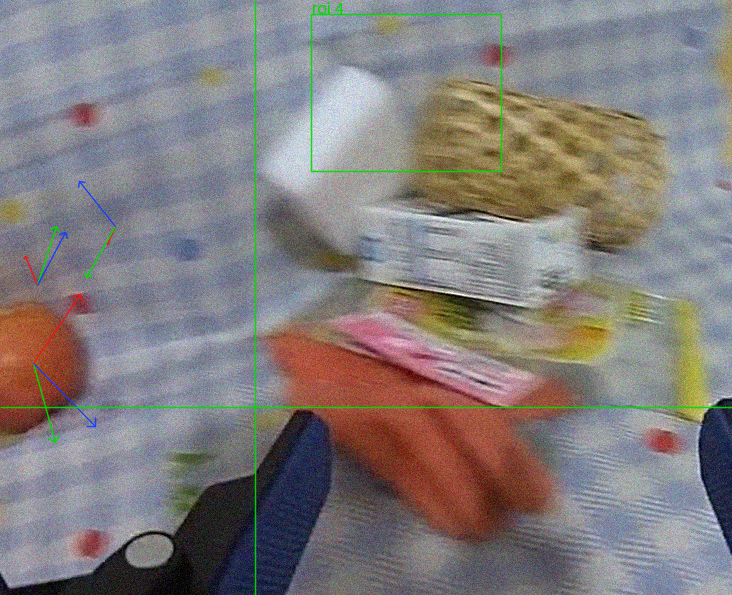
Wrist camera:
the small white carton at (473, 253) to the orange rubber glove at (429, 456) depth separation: 0.082 m
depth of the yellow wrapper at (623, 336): 0.311 m
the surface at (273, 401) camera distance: 0.321 m
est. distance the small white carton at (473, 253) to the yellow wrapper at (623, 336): 0.087 m
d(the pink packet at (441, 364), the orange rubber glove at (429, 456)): 0.058 m
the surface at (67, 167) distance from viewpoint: 0.324 m
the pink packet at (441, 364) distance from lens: 0.284 m
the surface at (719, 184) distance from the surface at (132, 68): 0.413 m
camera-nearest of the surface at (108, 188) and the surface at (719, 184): The surface at (108, 188)
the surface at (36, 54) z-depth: 0.294 m
